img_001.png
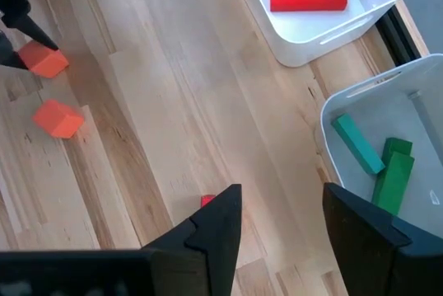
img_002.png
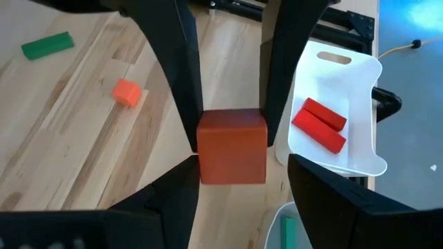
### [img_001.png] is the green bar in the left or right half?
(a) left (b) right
b

